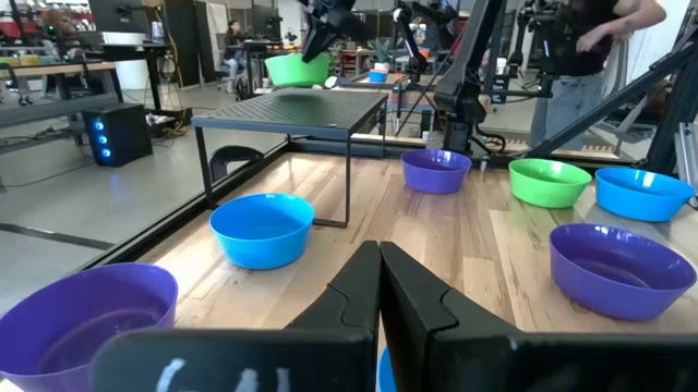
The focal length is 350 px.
Hey, the gripper's getting a bit close to the blue bowl @ (260, 222) — which way should it scoot sideways to back off?
Right.
I need the purple bowl @ (600, 249) at the blue bowl @ (260, 222). Do I move it left or right in the picture?
Left.
